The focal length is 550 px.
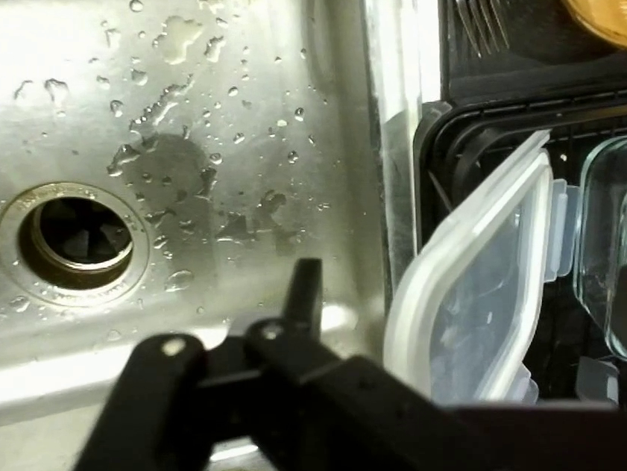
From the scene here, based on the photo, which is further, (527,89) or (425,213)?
(527,89)

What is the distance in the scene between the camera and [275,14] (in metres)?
0.41

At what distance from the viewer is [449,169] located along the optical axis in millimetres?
261

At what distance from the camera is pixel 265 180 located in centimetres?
46.9

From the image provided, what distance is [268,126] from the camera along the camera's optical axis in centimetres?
45.0

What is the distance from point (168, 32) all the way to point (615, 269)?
34.4 centimetres

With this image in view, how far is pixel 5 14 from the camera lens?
40.1cm

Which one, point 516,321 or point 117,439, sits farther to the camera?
point 516,321

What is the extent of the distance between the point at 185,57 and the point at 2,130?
0.15 m

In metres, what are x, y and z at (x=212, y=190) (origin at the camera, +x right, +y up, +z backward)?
(-0.083, 0.038, -0.469)

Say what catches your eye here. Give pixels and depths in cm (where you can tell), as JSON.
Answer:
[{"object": "black dish rack", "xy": [565, 101], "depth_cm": 28.8}, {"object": "round drain", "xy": [85, 234], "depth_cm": 50.2}, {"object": "fork", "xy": [481, 13], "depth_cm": 30.5}, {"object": "stainless steel sink", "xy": [312, 144], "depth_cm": 45.8}, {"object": "translucent plastic container lid", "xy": [475, 317]}]

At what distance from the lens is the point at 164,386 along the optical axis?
0.324 ft

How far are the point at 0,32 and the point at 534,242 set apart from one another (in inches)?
15.31

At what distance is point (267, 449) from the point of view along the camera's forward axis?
0.379ft

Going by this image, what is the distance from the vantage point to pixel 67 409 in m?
0.50

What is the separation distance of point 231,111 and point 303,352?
361 millimetres

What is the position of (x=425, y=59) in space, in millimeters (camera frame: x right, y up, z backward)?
(65, 103, -311)
